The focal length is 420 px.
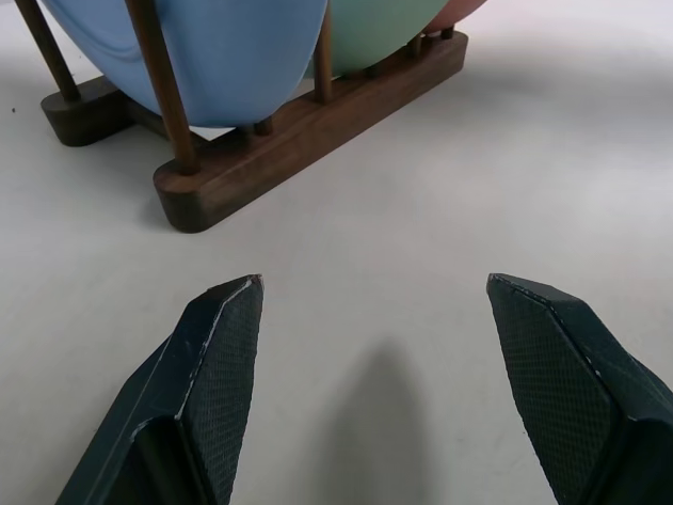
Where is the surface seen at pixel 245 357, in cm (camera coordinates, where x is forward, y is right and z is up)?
(9.1, -2.0, -2.3)

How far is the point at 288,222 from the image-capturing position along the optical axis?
0.176 metres

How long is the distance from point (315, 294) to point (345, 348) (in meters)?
0.024

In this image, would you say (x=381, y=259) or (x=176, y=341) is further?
(x=381, y=259)

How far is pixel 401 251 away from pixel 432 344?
0.138 ft

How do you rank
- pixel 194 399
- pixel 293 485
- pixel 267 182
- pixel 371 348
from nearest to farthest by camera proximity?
pixel 194 399, pixel 293 485, pixel 371 348, pixel 267 182

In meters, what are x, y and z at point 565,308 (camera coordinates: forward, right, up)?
(0.075, 0.041, -0.010)

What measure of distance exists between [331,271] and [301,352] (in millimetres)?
36

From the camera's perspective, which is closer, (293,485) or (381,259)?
(293,485)

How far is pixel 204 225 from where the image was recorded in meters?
0.168

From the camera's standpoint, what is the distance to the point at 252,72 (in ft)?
0.440

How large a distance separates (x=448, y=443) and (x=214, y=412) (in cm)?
7.0

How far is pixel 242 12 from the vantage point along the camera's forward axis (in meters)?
0.117

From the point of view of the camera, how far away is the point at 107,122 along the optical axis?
0.682 feet

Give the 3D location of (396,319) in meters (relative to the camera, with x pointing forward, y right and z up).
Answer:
(0.139, 0.020, -0.022)

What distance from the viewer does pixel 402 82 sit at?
0.747 feet

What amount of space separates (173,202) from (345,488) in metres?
0.114

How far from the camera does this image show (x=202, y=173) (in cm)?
16.0

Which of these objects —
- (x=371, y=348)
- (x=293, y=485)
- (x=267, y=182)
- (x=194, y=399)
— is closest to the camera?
(x=194, y=399)

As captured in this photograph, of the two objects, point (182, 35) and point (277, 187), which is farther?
point (277, 187)

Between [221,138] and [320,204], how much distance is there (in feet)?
0.164

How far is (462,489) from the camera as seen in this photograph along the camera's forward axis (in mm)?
103

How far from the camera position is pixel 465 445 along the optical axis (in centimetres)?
11.1
